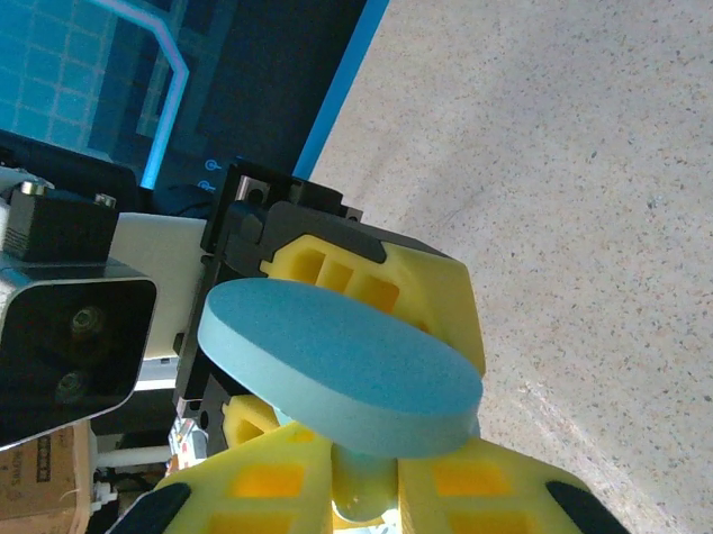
Input: Estimate the true distance between pixel column 581, row 160 and pixel column 408, row 138.
Output: Approx. 8.8 inches
Input: Would you say pixel column 630, row 313 lies more than 30 inches from where the camera is?
Output: No
Input: Estimate the extra distance from the camera to pixel column 236, row 127 compared with pixel column 581, row 160.
Output: Approx. 12.6 inches
